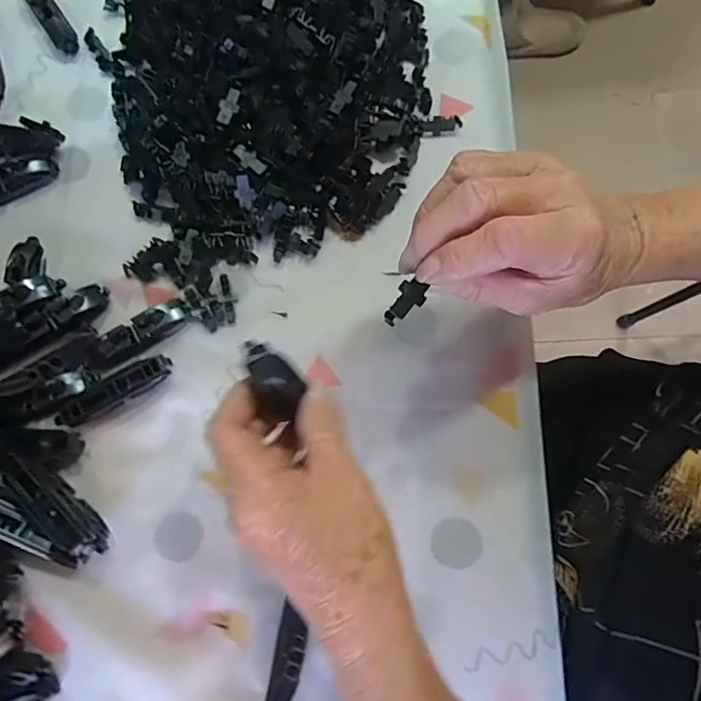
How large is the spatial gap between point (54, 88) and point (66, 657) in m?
0.41

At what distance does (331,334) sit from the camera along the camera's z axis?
1.164 ft

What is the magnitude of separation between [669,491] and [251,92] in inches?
14.95

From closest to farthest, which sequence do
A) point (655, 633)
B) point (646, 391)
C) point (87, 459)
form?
point (655, 633)
point (87, 459)
point (646, 391)

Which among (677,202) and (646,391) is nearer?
(677,202)

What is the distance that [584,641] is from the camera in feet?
1.09

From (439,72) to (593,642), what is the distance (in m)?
0.41

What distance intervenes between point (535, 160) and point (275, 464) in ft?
0.62

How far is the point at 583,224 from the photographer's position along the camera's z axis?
228mm

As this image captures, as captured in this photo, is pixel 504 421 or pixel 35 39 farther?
pixel 35 39

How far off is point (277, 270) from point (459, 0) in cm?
25.3

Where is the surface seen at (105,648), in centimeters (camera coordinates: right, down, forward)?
(-15.5, 18.8, 31.6)

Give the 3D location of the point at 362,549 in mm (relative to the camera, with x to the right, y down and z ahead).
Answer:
(5, 85, 217)

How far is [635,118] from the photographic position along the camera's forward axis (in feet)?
3.45

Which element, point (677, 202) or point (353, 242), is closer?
point (677, 202)

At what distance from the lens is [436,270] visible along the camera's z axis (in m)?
0.23

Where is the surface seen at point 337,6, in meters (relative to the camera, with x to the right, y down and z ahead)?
(-0.009, -0.244, 0.371)

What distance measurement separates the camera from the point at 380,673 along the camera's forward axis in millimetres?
203

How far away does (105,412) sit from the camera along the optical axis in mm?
347

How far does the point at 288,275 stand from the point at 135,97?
0.17 meters

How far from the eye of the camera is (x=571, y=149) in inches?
44.95

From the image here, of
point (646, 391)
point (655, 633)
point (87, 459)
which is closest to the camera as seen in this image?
point (655, 633)

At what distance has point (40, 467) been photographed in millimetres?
327
